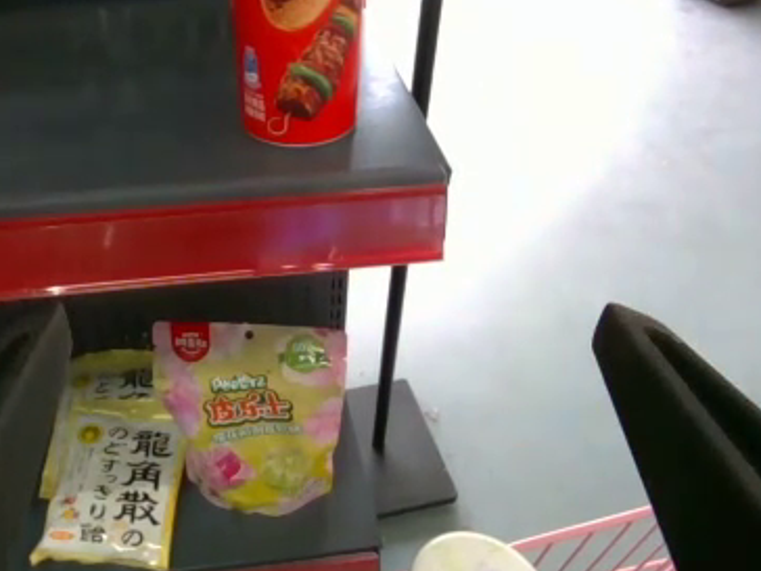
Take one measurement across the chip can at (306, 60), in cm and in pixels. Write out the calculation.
Actual size: about 6.1 cm
Endpoints: (237, 60), (358, 60)
Size in pixels = 358 - 237 = 121 px
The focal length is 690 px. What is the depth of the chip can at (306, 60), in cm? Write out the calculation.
Depth = focal length * actual size / size in pixels = 690 * 6.1 / 121 = 34.8 cm
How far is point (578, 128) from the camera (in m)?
2.27
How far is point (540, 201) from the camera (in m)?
2.02
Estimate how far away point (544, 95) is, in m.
2.41
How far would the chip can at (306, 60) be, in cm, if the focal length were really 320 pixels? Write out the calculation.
Depth = focal length * actual size / size in pixels = 320 * 6.1 / 121 = 16.1 cm
